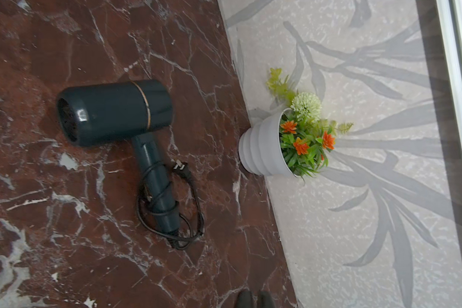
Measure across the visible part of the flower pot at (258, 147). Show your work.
True size ~ 10.1 cm
Opposite edges: (262, 121), (267, 175)
Size in pixels = sqrt((267 - 262)**2 + (175 - 121)**2) = 54 px
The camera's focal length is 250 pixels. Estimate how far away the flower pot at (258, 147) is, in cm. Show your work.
Distance from the camera = focal length * true size / size in pixels = 250 * 10.1 / 54 = 46.8 cm
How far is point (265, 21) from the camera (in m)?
0.549
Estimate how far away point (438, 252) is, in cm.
46.3
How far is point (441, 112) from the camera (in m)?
0.414
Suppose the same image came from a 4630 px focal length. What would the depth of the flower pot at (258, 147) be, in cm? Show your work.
Distance from the camera = focal length * true size / size in pixels = 4630 * 10.1 / 54 = 866.0 cm
